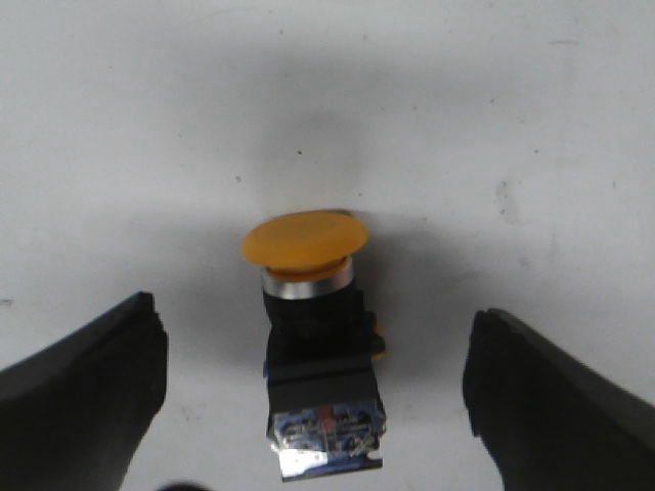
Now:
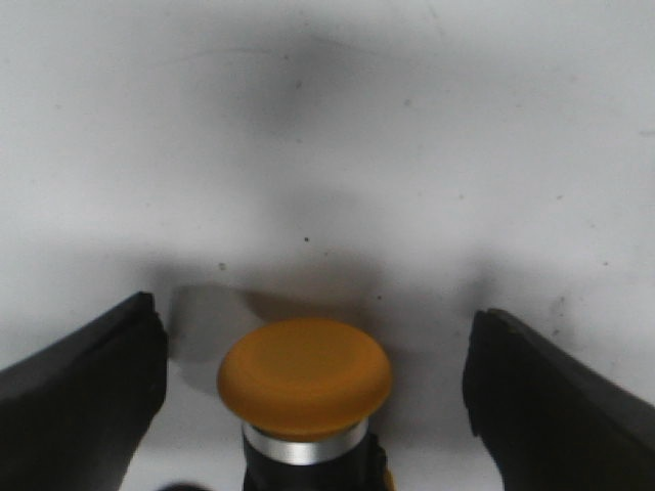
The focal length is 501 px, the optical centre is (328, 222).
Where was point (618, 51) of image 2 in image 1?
out of view
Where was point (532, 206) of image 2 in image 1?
[469, 114]
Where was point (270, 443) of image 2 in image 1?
[282, 282]
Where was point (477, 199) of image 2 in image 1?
[426, 113]
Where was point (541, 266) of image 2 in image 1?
[482, 161]
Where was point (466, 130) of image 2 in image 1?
[412, 60]
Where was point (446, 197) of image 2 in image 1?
[403, 113]
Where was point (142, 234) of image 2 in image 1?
[182, 158]
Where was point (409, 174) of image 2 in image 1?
[373, 97]
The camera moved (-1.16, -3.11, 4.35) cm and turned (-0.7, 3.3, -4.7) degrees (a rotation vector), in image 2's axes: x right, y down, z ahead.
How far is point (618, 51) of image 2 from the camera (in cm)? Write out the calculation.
Same point in image 1: out of view, so can't triangulate
Estimated depth ~ 12.5 cm
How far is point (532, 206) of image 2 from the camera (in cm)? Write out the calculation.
Same point in image 1: (469, 114)
Lens distortion: small
Without the rotation = (469, 114) rotated by (0.7, -3.3, 4.7) degrees = (447, 120)
Shift in y = 120 - 206 = -86 px
Pixels from centre = 120 - 222 = -102 px
Depth = (focal length * move down - pixels from centre * move ahead) / shift = (501 * (-3.11) - (-102) * 4.35) / (-86) = (-1558.11 - (-443.7)) / (-86) = -1114.41 / (-86) = 13.0 cm
